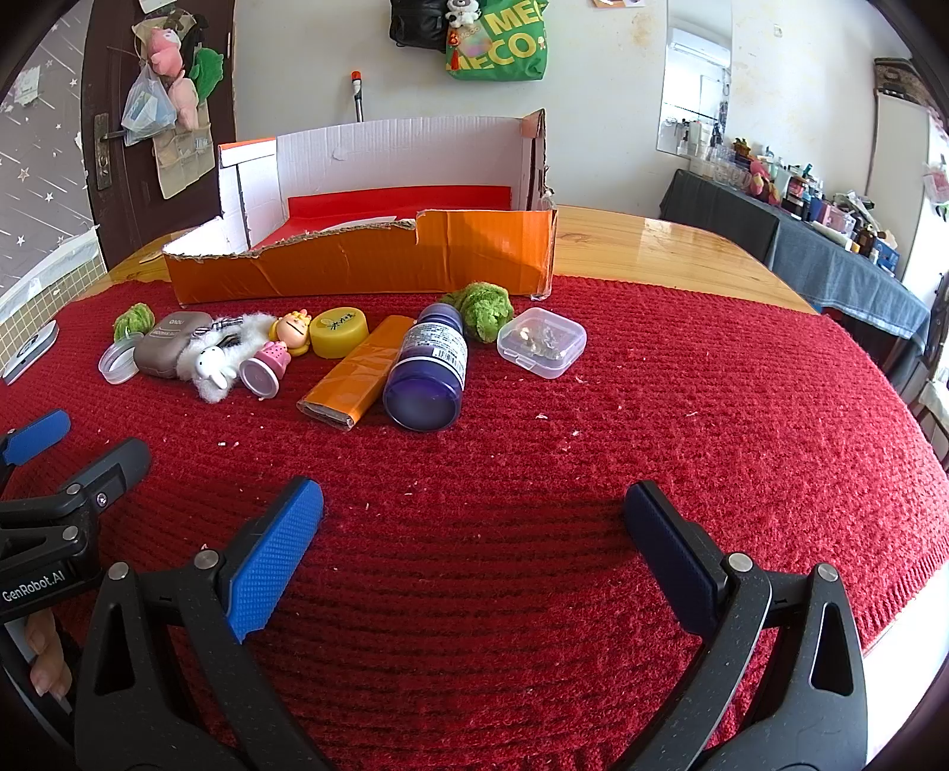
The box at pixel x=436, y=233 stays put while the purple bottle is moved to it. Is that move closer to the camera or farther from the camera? Farther.
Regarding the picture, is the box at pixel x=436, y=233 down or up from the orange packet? Up.
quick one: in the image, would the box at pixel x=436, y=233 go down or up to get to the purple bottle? Down.
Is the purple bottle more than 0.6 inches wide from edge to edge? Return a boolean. True
